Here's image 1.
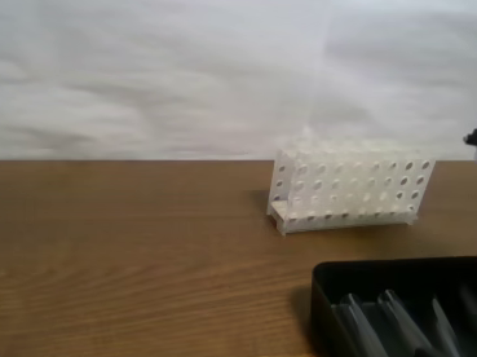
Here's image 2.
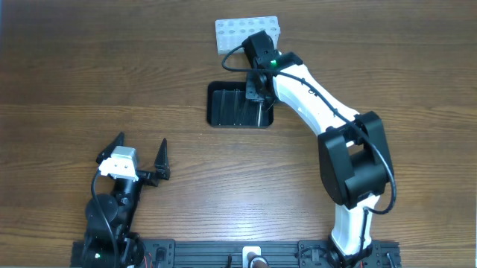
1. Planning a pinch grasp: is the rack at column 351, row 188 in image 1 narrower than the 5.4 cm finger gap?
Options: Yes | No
No
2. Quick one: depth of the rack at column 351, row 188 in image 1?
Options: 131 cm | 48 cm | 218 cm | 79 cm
48 cm
